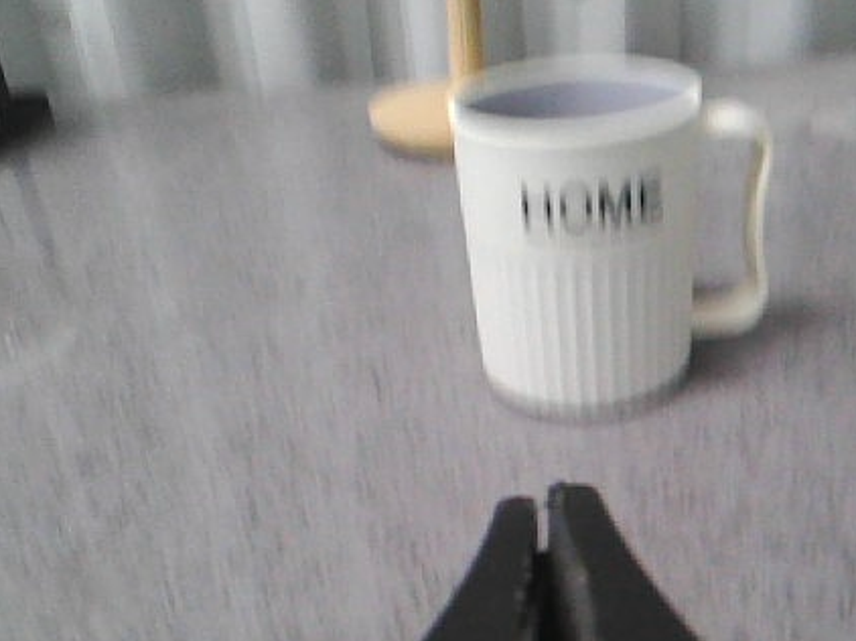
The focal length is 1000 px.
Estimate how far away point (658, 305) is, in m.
0.329
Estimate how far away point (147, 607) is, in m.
0.267
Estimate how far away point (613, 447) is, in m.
0.323
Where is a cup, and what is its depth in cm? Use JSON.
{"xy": [577, 149], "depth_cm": 29.6}
